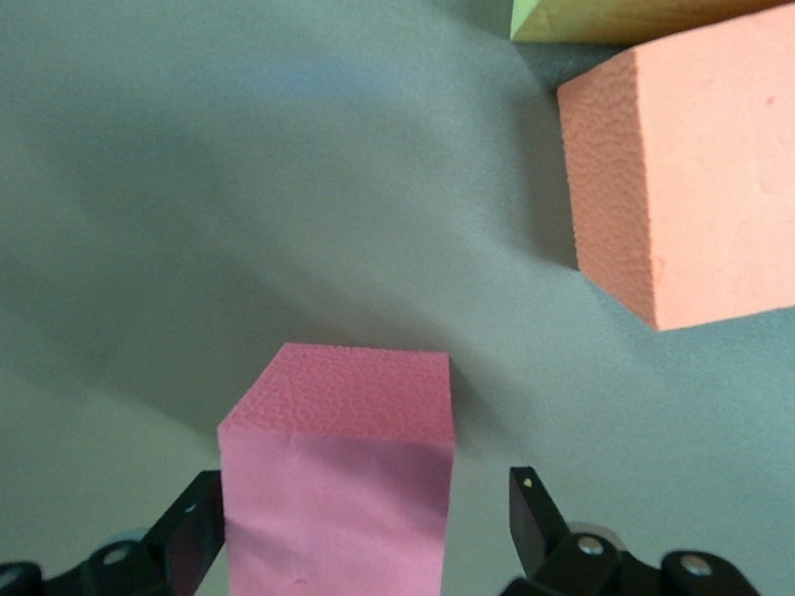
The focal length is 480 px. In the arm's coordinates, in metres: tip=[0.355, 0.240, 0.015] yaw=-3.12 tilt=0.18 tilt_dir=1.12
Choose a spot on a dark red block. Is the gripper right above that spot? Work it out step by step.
Dark red block: pixel (342, 478)
Spot straight below the gripper: (368, 474)
Gap right in the picture: about 0.000 m
Gap up in the picture: about 0.028 m
Picture right, in the arm's axes = (cos(yaw), sin(yaw)) = (cos(-3.12), sin(-3.12)) = (-1.000, -0.022)
Picture up, in the arm's axes = (-sin(yaw), cos(yaw)) = (0.022, -1.000)
Move = gap right * picture right + gap up * picture up = 0.000 * (-1.000, -0.022) + 0.028 * (0.022, -1.000) = (0.001, -0.028) m
New position = tip + move = (0.355, 0.240) + (0.001, -0.028) = (0.356, 0.212) m
Length of the move = sqrt(0.001^2 + (-0.028)^2) = 0.028 m
Lined up (within 0.02 m)? 0.028 >= 0.02, so no
